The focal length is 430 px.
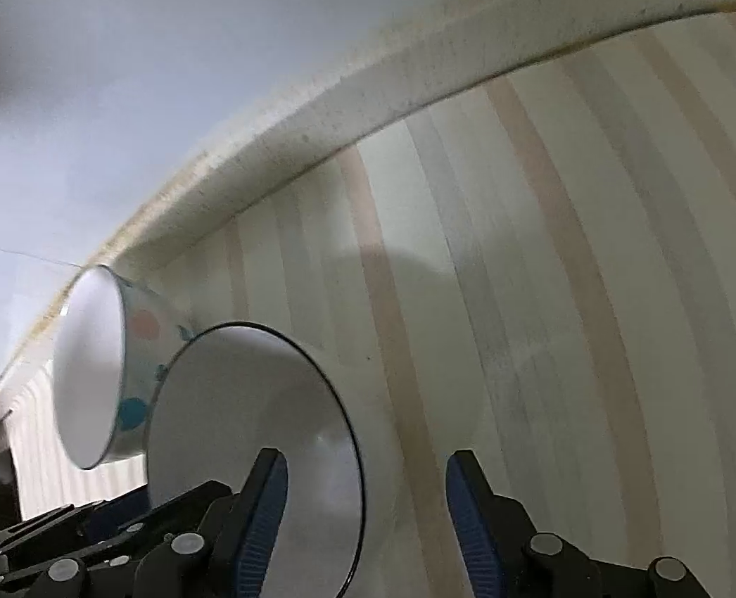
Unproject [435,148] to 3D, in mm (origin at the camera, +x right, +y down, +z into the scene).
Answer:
(31, -70, 189)

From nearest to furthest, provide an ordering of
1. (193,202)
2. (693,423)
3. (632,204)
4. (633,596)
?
(633,596) → (693,423) → (632,204) → (193,202)

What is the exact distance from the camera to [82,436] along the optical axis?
195mm

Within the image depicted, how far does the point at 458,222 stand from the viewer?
0.176 metres

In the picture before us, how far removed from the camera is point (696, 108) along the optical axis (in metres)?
0.132

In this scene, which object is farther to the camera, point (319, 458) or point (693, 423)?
point (319, 458)

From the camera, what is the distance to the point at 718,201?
123 mm

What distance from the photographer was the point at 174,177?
22.0 cm

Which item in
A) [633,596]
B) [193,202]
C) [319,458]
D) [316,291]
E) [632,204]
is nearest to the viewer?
[633,596]

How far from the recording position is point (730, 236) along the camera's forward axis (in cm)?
11.9

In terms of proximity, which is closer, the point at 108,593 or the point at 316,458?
the point at 108,593

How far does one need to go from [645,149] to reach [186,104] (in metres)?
0.200

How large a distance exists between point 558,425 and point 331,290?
11.6 cm

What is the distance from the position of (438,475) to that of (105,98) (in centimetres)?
21.7

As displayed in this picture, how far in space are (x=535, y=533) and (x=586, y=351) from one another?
3.24 inches

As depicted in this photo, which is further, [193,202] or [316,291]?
[193,202]

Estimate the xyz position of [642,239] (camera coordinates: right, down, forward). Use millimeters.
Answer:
(101, -25, 137)

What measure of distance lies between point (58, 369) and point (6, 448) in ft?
1.529

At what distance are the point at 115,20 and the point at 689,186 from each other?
9.01 inches

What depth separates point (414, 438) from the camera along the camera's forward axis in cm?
16.5

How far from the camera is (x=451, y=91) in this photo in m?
0.194

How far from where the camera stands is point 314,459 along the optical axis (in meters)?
0.176

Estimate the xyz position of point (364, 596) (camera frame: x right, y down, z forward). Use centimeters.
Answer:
(-0.1, 12.9, 15.8)
